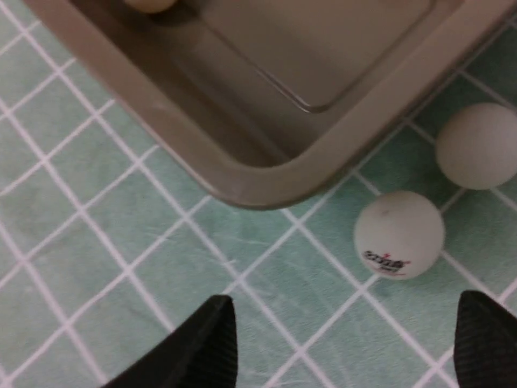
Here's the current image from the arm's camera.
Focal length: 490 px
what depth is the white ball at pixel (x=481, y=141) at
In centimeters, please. 18.8
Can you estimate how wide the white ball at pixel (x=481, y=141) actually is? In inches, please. 1.4
